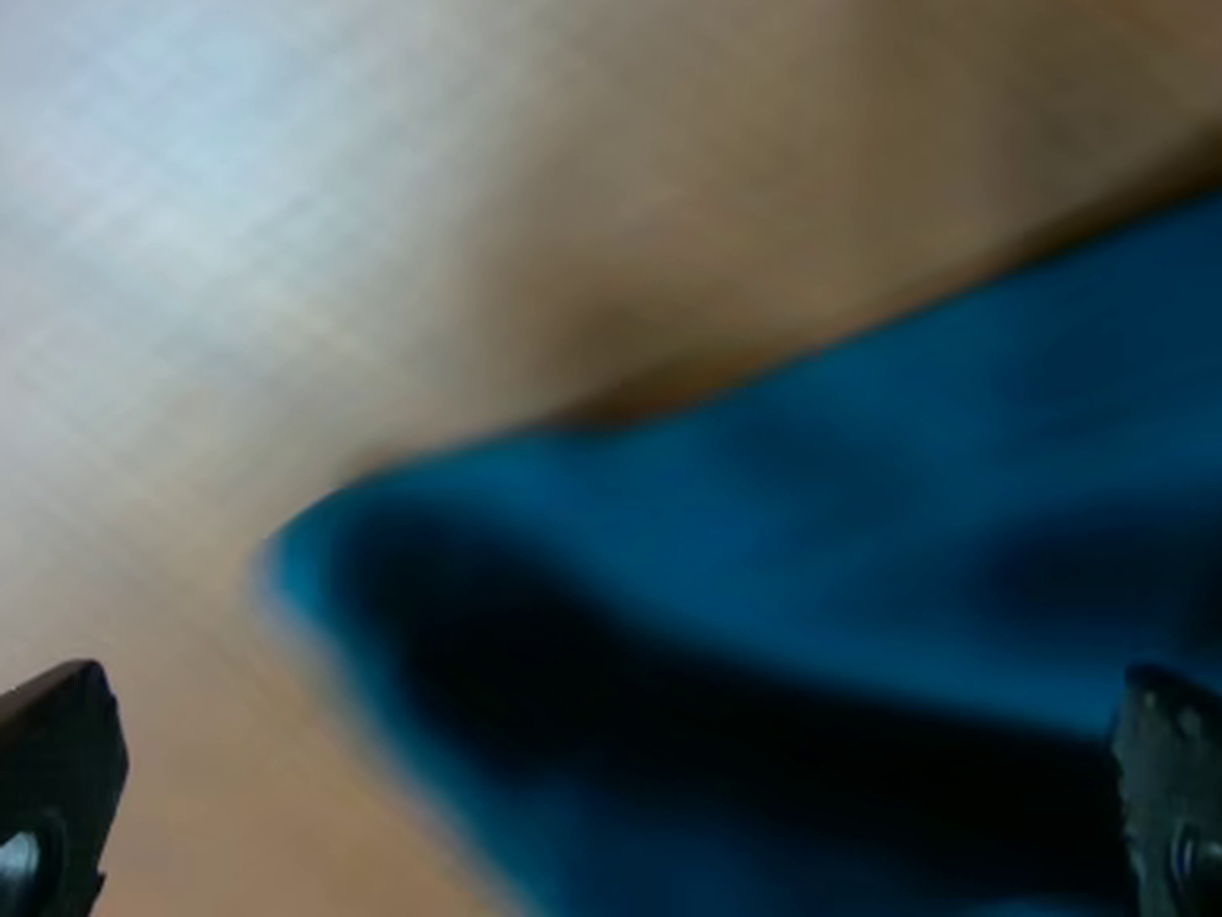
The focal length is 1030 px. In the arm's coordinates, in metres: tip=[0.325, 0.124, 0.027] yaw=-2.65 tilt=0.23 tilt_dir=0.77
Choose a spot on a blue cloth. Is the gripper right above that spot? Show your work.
Blue cloth: at (735, 634)
Where the gripper would land: (686, 466)
Error right in the picture: about 0.009 m
Error up in the picture: about -0.028 m
Picture right, in the arm's axes = (cos(yaw), sin(yaw)) = (cos(-2.65), sin(-2.65)) = (-0.882, -0.472)
Picture up, in the arm's axes = (-sin(yaw), cos(yaw)) = (0.472, -0.882)
Move = error right * picture right + error up * picture up = 0.009 * (-0.882, -0.472) + (-0.028) * (0.472, -0.882) = (-0.021, 0.020) m
New position = tip + move = (0.325, 0.124) + (-0.021, 0.020) = (0.304, 0.144) m
Length of the move = sqrt((-0.021)^2 + 0.020^2) = 0.029 m
Lined up (within 0.02 m)? 0.029 >= 0.02, so no
